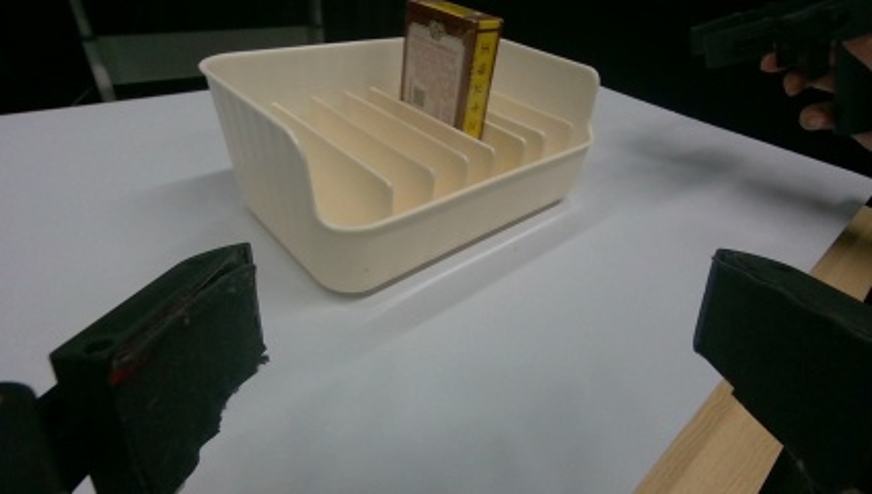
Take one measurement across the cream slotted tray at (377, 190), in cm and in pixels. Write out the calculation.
Actual size ~ 22.9 cm
Edge pixels: (237, 177), (589, 145)
Apparent size = sqrt((589 - 237)**2 + (177 - 145)**2) = 353 px
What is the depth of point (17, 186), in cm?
29.4
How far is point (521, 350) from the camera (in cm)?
22.2
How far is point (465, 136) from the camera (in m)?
0.264
